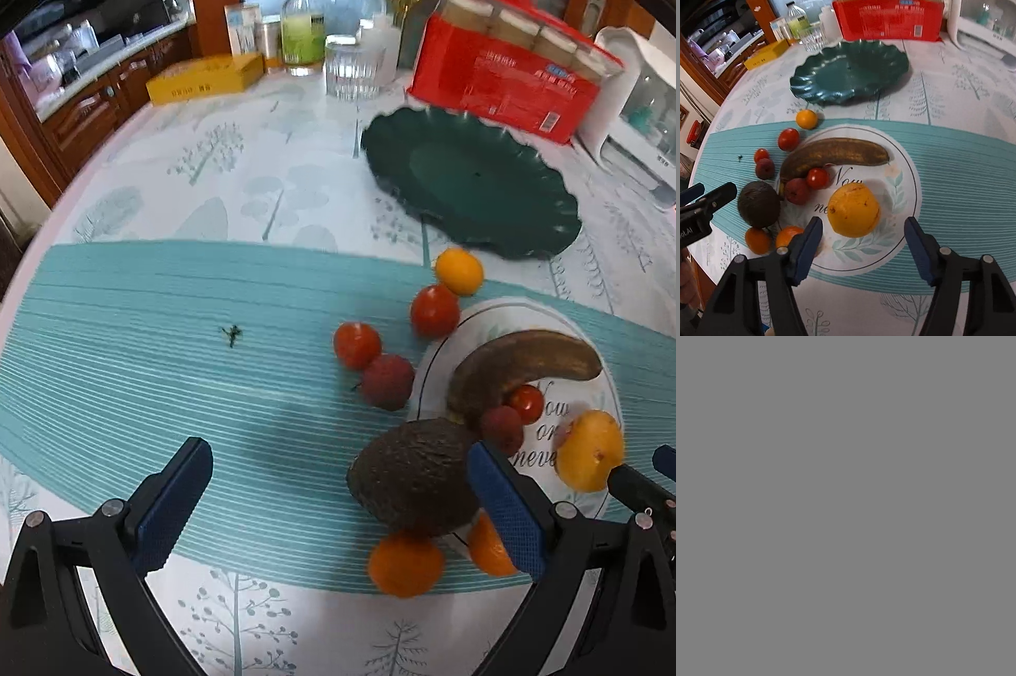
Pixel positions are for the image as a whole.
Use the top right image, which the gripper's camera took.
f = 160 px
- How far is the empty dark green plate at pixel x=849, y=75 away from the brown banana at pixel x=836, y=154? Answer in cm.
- Around 19 centimeters.
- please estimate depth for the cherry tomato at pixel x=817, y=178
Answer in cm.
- 19 centimeters.
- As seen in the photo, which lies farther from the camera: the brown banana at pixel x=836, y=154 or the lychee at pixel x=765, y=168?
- The lychee is more distant.
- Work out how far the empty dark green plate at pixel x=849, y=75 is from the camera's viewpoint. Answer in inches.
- 11 inches, roughly.
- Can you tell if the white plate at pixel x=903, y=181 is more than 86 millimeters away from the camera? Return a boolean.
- True
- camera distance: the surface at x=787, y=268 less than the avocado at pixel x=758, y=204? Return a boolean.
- True
